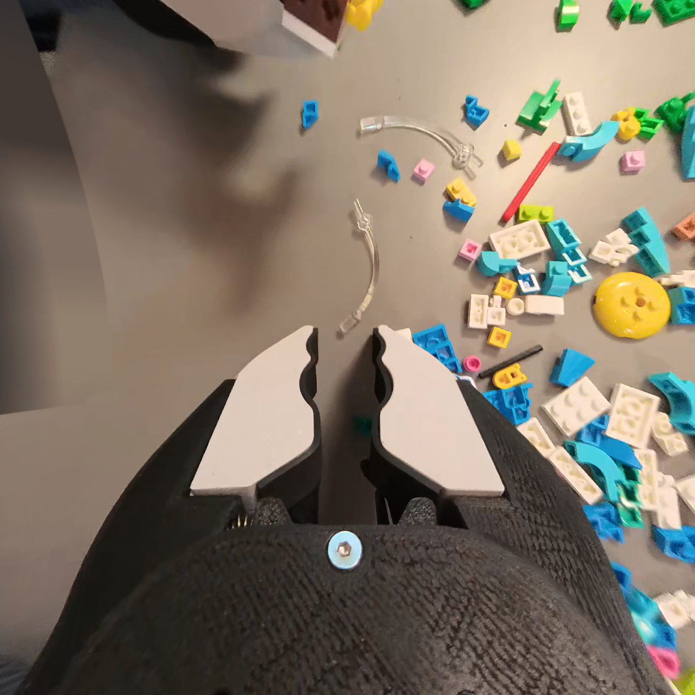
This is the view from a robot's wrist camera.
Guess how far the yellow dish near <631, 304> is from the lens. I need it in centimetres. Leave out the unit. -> 13.2
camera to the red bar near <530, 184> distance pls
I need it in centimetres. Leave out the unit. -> 14.6
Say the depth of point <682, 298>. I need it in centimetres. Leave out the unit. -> 13.2
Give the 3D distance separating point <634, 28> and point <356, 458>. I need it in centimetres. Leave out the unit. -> 26.9
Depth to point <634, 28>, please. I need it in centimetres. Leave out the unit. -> 15.6
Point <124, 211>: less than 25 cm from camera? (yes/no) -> yes
